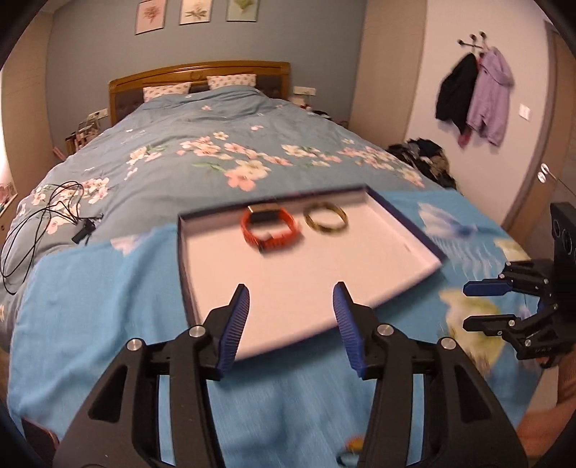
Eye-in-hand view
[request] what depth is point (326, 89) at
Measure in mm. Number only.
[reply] 2118
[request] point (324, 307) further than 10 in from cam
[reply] no
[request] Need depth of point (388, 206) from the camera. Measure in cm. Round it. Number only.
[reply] 32
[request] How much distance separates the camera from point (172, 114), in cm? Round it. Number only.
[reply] 115
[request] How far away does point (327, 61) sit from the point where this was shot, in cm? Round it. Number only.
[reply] 188
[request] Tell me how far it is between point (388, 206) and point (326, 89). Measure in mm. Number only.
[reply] 2399
